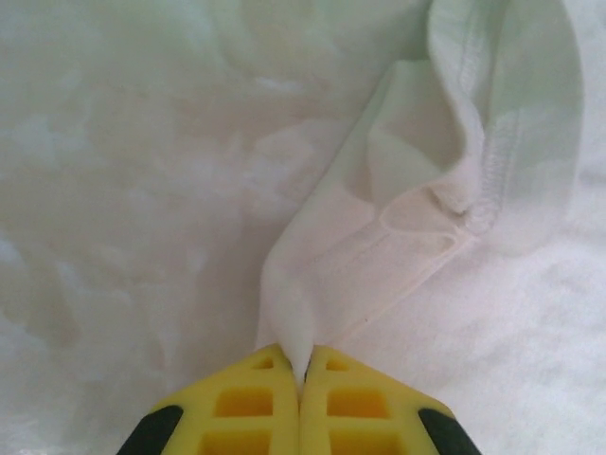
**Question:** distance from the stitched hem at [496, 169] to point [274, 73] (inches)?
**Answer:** approx 2.9 inches

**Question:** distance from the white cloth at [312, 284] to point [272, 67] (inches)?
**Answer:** approx 2.5 inches

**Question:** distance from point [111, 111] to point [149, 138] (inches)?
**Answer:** approx 0.5 inches

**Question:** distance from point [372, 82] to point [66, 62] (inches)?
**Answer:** approx 3.4 inches

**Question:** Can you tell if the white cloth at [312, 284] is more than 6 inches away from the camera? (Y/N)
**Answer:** N

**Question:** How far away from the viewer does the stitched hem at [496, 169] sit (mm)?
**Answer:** Estimated at 113 millimeters.

